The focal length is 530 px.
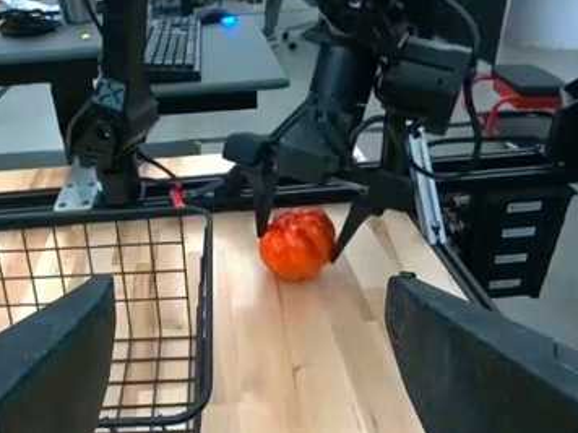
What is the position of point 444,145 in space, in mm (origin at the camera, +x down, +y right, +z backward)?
(-110, 232, -847)

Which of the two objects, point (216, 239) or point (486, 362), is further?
point (216, 239)

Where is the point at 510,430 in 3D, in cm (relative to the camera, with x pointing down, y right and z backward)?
(2.9, 2.9, -7.6)

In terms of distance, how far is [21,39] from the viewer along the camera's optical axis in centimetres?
93.8

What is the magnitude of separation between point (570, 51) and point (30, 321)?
452.7 centimetres

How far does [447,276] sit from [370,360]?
15.4 centimetres

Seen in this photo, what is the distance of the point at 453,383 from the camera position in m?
0.087

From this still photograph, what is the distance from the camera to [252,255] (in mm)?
601

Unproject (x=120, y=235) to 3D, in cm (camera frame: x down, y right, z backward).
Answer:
(2.4, -20.8, -62.7)

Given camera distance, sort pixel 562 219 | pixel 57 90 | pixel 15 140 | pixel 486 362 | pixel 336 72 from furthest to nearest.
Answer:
pixel 15 140, pixel 57 90, pixel 562 219, pixel 336 72, pixel 486 362

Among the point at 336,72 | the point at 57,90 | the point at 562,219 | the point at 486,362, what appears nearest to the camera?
the point at 486,362

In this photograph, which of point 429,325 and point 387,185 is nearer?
point 429,325

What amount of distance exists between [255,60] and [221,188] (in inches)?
19.11

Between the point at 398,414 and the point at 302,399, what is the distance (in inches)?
2.89

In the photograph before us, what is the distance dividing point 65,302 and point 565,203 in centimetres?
77.5

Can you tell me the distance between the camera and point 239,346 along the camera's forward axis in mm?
481

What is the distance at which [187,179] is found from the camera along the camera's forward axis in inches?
28.47

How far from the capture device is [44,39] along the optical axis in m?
0.930

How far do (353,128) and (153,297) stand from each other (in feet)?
0.854

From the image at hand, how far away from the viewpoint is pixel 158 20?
1.281m

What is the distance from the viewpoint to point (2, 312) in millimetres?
505

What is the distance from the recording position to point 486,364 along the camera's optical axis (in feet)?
0.262
